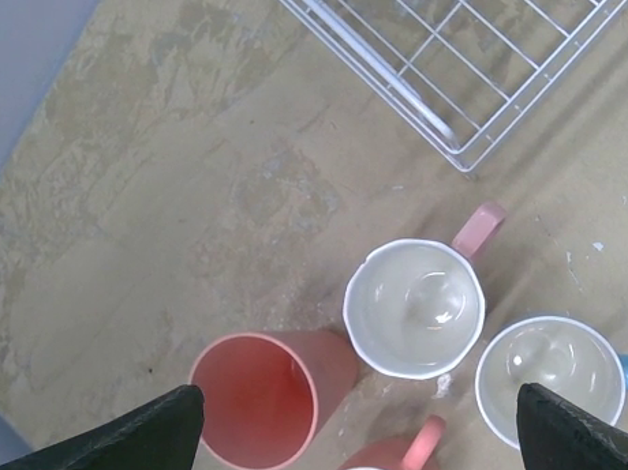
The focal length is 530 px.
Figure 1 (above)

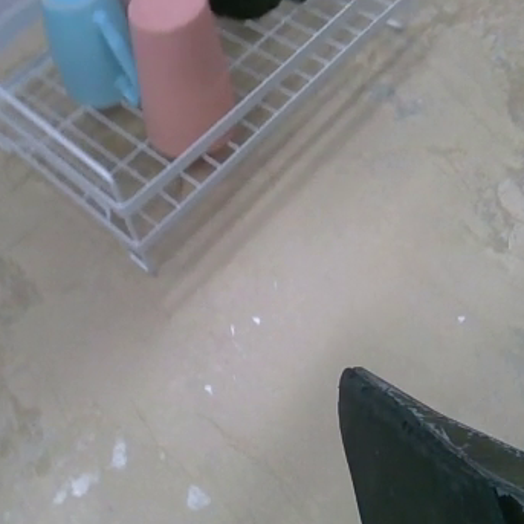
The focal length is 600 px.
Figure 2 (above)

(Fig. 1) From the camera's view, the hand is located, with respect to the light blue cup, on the left.
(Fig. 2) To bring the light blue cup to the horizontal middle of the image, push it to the right.
